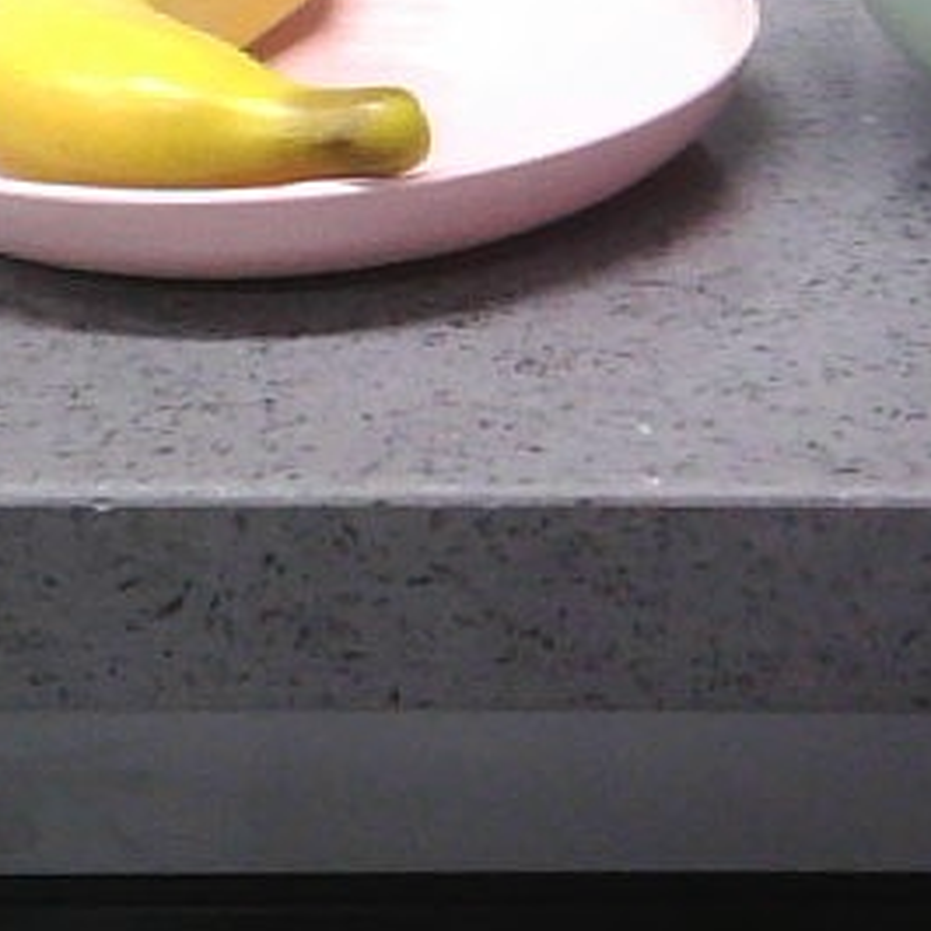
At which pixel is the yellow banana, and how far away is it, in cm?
(124, 54), 28.5 cm
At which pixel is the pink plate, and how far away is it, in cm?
(558, 47), 42.9 cm
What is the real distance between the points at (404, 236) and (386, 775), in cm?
9.3
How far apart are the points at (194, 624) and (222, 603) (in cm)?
0.6
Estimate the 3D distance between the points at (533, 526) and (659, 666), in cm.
3.1
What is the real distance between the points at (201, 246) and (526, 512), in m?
0.075
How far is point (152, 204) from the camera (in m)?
0.279
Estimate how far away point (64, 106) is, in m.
0.283
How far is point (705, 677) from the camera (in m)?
0.263
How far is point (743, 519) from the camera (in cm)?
25.3
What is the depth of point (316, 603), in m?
0.258
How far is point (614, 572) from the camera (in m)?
0.256
